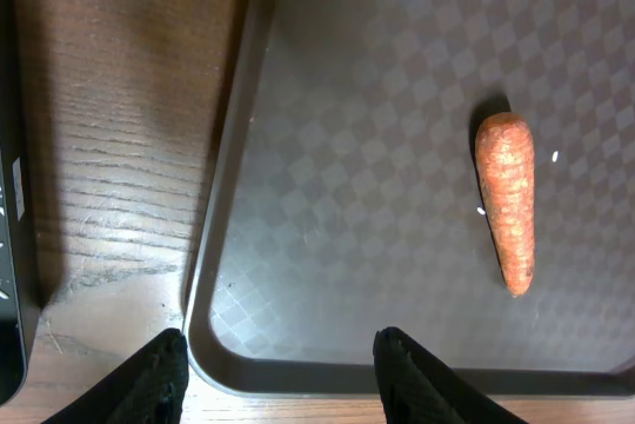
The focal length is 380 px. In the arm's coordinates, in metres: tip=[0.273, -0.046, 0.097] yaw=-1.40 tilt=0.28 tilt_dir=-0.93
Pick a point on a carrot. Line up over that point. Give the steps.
Carrot: pixel (503, 147)
Where the gripper would land: (223, 213)
Gap right in the picture ≈ 0.139 m
Gap up in the picture ≈ 0.033 m
Picture right, in the arm's axes = (cos(yaw), sin(yaw)) = (cos(-1.40), sin(-1.40)) = (0.170, -0.985)
Picture up, in the arm's axes = (-sin(yaw), cos(yaw)) = (0.985, 0.170)
Move = gap right × picture right + gap up × picture up = 0.139 × (0.170, -0.985) + 0.033 × (0.985, 0.170) = (0.056, -0.131) m
New position = tip + move = (0.273, -0.046) + (0.056, -0.131) = (0.329, -0.177) m
Distance to move = √(0.056² + (-0.131)²) = 0.142 m
Lined up before the move (within 0.02 m)? 0.142 ≥ 0.02, so no
